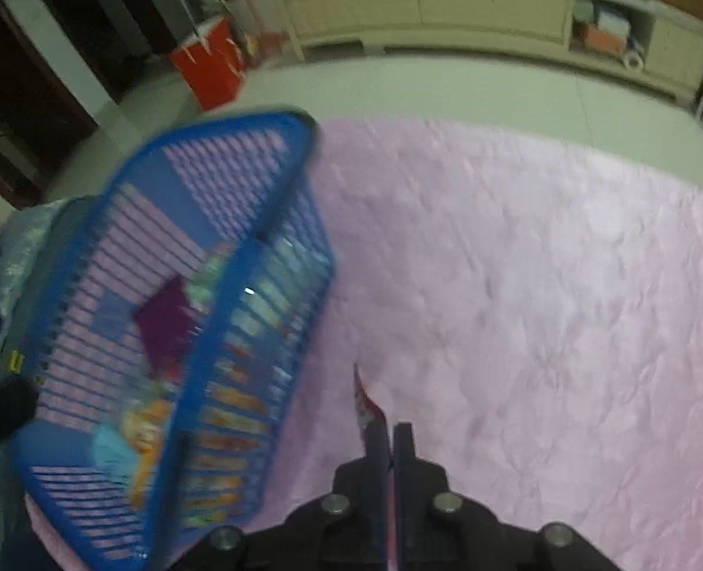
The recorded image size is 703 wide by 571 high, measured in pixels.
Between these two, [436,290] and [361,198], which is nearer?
[436,290]

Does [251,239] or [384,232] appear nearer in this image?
[251,239]

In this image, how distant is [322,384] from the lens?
0.22 meters

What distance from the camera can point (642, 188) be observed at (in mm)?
235

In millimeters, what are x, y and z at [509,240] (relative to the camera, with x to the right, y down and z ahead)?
(112, -35, 241)

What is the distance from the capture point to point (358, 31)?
1.22m

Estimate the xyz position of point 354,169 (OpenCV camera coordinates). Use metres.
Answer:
(0.001, -0.105, 0.313)

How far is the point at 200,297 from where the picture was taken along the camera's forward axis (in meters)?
0.22

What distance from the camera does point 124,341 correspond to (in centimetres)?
24.7

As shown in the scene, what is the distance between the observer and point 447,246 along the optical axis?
25.0 centimetres

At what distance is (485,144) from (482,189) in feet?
0.20

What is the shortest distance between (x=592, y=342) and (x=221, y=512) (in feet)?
0.81

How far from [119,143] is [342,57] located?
52.81 inches

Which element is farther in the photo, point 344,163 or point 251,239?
point 344,163

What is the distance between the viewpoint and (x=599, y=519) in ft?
0.45

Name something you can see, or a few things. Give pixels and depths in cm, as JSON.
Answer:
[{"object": "basket", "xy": [254, 371], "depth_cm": 17.5}]

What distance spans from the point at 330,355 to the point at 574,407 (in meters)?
0.16

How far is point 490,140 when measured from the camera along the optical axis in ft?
0.97
